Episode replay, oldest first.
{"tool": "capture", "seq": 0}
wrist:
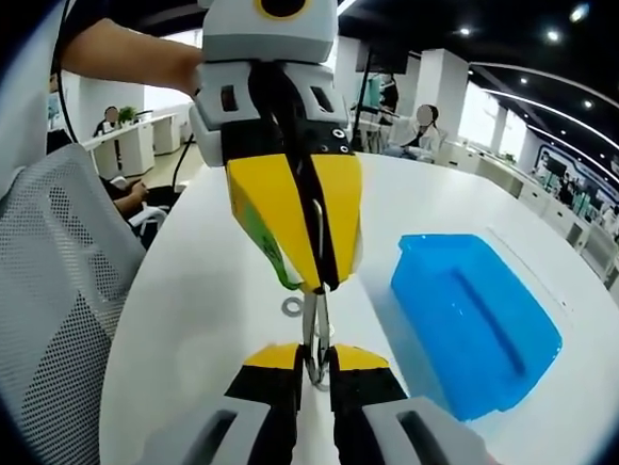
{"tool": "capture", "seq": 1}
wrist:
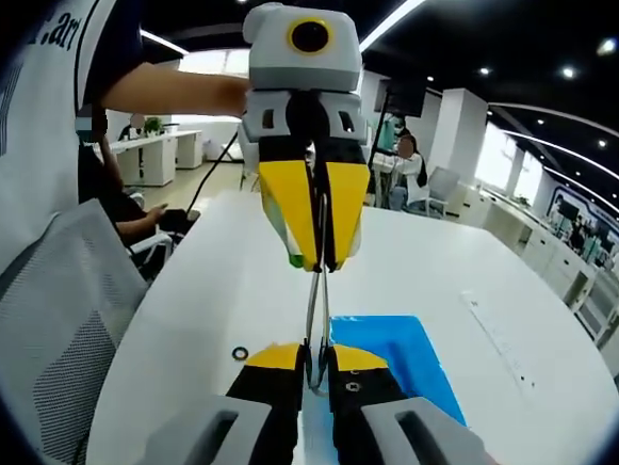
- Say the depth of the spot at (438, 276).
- 438 mm
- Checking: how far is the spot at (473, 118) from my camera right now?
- 2828 mm
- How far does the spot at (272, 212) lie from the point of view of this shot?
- 97 mm
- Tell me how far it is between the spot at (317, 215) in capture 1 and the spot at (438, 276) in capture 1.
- 460 mm
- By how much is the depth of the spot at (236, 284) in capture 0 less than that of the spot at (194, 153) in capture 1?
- 3327 mm
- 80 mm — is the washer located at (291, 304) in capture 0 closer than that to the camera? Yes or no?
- No
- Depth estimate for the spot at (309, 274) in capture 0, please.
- 67 mm
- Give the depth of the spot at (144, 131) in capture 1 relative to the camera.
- 2539 mm
